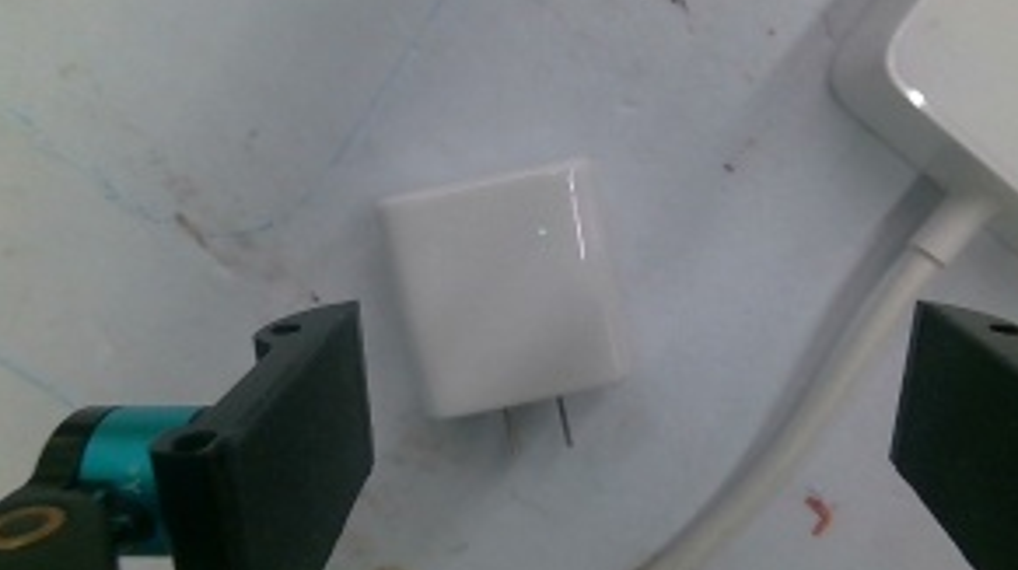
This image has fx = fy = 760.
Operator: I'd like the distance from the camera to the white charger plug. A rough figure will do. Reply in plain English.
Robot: It's roughly 7 in from the lens.
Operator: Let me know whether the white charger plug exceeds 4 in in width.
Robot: No.
